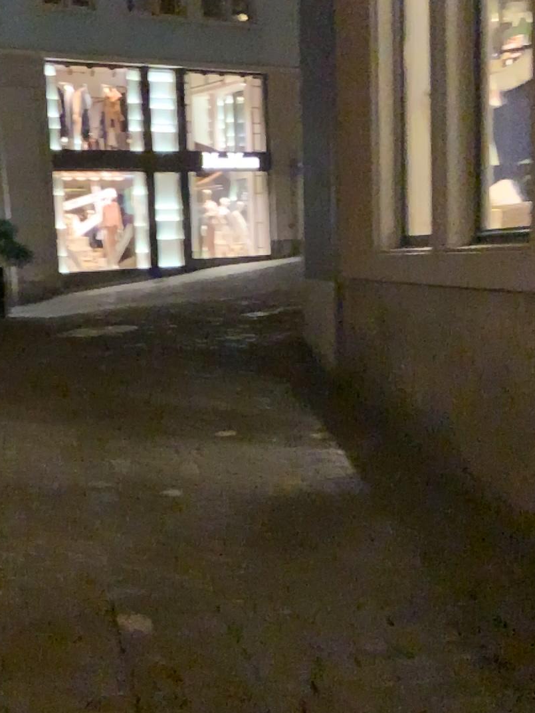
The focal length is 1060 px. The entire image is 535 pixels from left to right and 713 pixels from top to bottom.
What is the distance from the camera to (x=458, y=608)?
3.13m

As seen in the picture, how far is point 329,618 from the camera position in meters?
3.11

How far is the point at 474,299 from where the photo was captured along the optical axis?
413cm

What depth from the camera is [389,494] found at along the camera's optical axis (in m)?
4.15

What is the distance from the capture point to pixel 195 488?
431 cm

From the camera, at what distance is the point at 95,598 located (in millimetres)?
3283

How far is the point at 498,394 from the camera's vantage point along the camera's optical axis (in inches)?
152

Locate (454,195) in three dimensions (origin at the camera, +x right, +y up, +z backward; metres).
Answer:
(0.78, 0.68, -4.54)

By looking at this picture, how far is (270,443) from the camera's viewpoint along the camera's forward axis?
490 centimetres

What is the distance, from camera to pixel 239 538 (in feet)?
12.3
